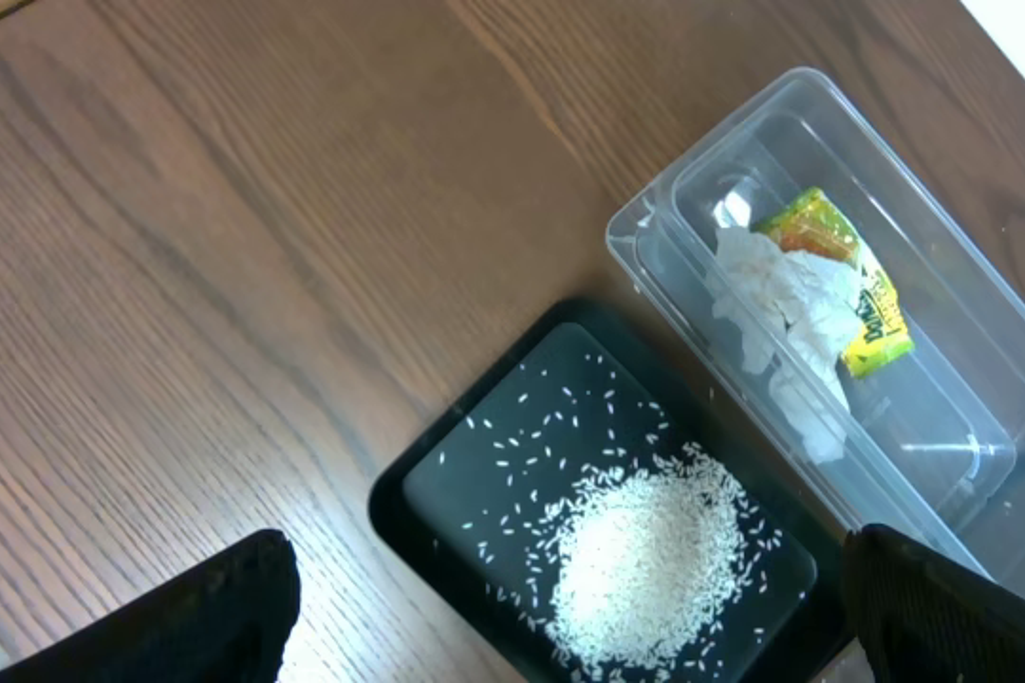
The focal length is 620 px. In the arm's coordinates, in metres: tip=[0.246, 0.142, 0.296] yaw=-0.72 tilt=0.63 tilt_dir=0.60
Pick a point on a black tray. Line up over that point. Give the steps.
Black tray: at (441, 492)
Going straight down, the gripper lands at: (477, 465)
Offset right in the image ≈ -0.022 m
Offset up in the image ≈ -0.017 m
Image right, in the arm's axes = (cos(yaw), sin(yaw)) = (cos(-0.72), sin(-0.72)) = (0.752, -0.659)
Image up, in the arm's axes = (-sin(yaw), cos(yaw)) = (0.659, 0.752)
Move = offset right * image right + offset up * image up = -0.022 * (0.752, -0.659) + (-0.017) * (0.659, 0.752) = (-0.028, 0.002) m
Goal = tip + move = (0.246, 0.142) + (-0.028, 0.002) = (0.218, 0.144) m
Length of the move = sqrt((-0.028)^2 + 0.002^2) = 0.028 m
Lined up to begin with (within 0.02 m)? 0.028 >= 0.02, so no
